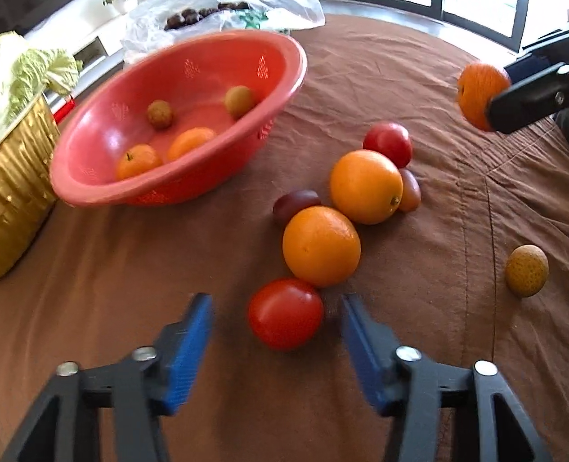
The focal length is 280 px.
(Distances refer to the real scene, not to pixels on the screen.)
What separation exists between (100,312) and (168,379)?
0.112 metres

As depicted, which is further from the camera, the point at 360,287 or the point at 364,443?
the point at 360,287

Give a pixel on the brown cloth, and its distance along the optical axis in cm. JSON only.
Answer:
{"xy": [441, 76], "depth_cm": 21.6}

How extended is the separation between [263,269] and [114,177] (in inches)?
5.64

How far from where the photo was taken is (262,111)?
0.119 meters

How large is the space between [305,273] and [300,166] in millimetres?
84

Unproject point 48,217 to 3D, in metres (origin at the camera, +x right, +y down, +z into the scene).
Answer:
(-0.229, -0.013, 0.198)

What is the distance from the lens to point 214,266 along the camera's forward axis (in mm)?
147

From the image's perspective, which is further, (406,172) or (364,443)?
(406,172)

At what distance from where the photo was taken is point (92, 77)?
1.389 metres

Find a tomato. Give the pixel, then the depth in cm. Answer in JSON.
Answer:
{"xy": [285, 313], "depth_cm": 10.5}

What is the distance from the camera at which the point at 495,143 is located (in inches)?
6.41

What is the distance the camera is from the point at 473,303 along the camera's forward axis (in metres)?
0.114

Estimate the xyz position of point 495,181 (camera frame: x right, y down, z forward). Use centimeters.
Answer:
(14.2, -3.3, 14.5)

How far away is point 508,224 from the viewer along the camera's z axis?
13.0 centimetres

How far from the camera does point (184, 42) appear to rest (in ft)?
0.669

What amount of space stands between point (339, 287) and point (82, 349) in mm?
160

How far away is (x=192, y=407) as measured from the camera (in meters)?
0.109
